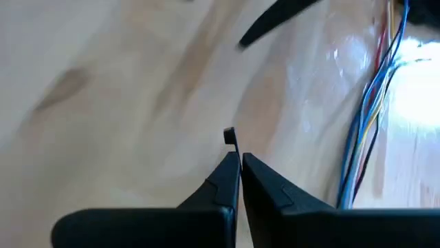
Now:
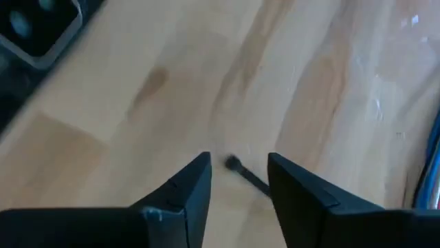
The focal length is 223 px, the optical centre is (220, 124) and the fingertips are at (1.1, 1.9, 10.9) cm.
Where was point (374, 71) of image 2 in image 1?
[305, 95]
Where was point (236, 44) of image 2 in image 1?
[178, 49]
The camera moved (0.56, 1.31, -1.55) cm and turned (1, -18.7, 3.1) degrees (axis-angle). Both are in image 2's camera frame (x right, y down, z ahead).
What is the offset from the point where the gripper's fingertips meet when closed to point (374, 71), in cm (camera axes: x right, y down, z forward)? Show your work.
Same point in image 1: (305, 95)
Lens distortion: small
With the camera's turn undone = (305, 95) rotated by (-1, 18.7, -3.1) degrees = (402, 86)
Shift in x = 402 - 374 = 28 px
Pixels from centre = 402 - 220 = 182 px
Depth = (focal length * move right - pixels from centre * move ahead) / shift = (223 * 0.56 - 182 * (-1.55)) / 28 = (124.88 - (-282.1)) / 28 = 406.98 / 28 = 14.5 cm
Right of the camera = (x - centre x) * depth / focal length = (374 - 220) * 14.5 / 223 = 10.0 cm
Down from the camera = (y - centre y) * depth / focal length = (71 - 124) * 14.5 / 223 = -3.4 cm
Offset = (right, down, depth) - fingertips = (10.0, -3.4, 14.5) - (1.1, 1.9, 10.9) = (8.9, -5.3, 3.6) cm
Is that point where the fingertips would close? no
